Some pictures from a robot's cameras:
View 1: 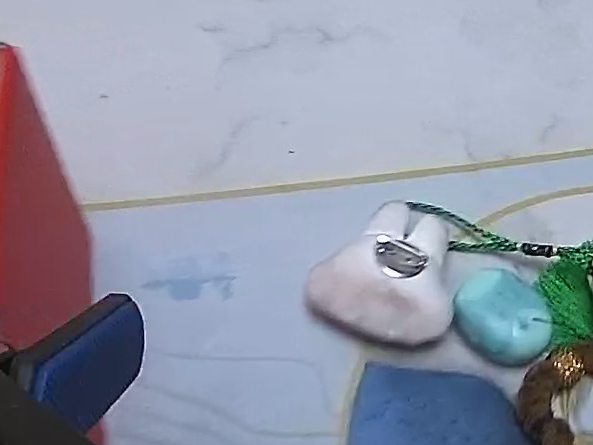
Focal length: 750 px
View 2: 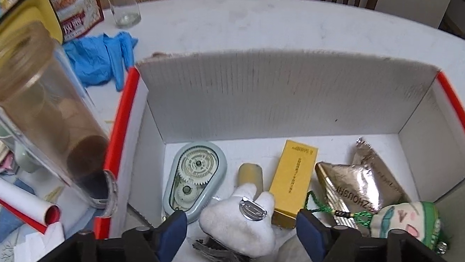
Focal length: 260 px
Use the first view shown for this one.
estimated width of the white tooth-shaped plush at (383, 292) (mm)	45
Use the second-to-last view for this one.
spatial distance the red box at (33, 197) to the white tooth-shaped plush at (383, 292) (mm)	123
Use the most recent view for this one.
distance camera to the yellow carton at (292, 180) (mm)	216
